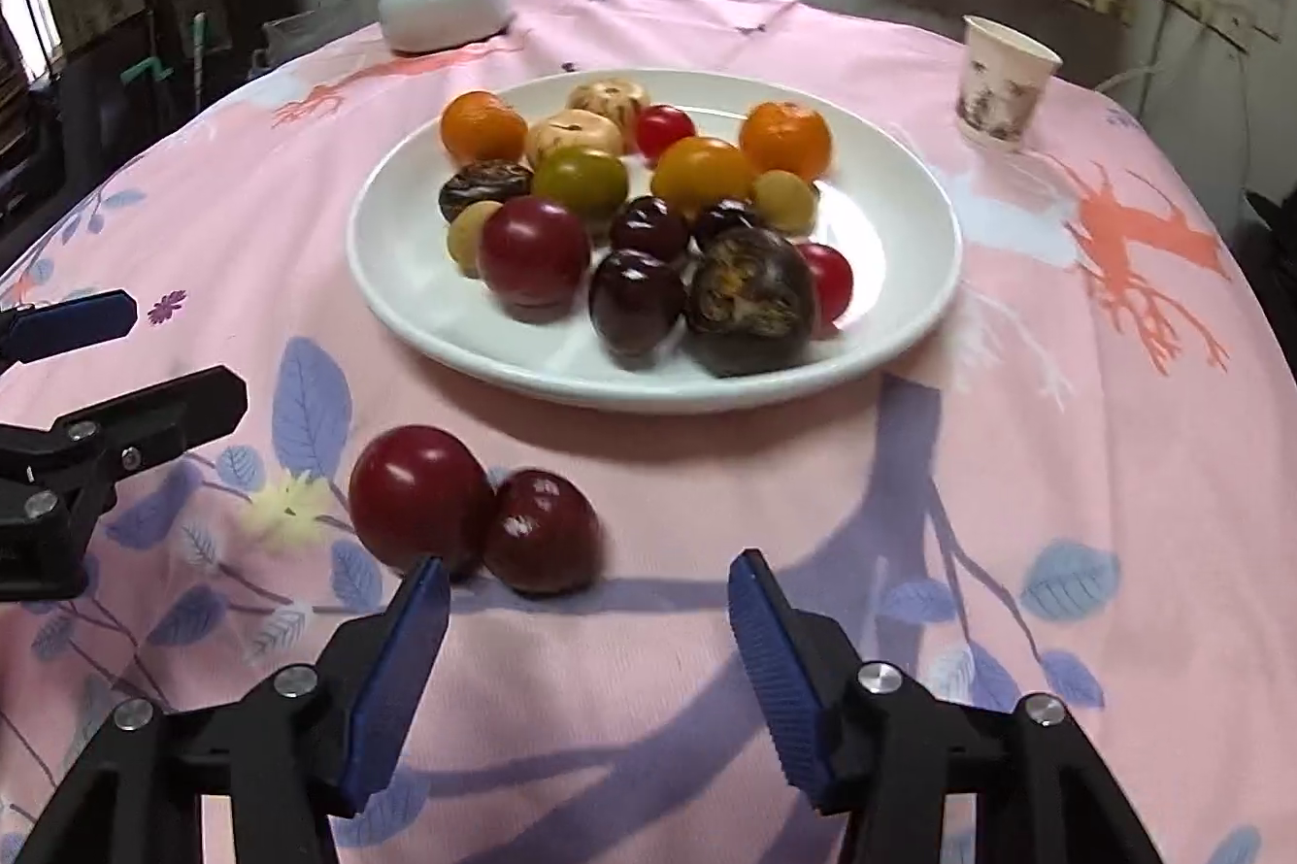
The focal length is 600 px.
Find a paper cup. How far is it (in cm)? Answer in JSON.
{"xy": [1011, 69], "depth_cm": 26.3}
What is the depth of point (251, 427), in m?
0.20
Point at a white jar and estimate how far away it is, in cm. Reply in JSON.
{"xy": [439, 3], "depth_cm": 45.1}
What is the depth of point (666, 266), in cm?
18.0
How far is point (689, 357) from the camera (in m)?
0.20
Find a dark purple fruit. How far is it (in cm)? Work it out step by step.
Location: (633, 296)
Edge pixels: (609, 348), (655, 258)
Size in pixels = sqrt((655 - 609)^2 + (348 - 258)^2) = 101 px
True size: about 3.1 cm
Depth = focal length * true size / size in pixels = 600 * 3.1 / 101 = 18.4 cm
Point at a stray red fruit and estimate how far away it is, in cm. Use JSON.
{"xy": [422, 498], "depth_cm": 13.9}
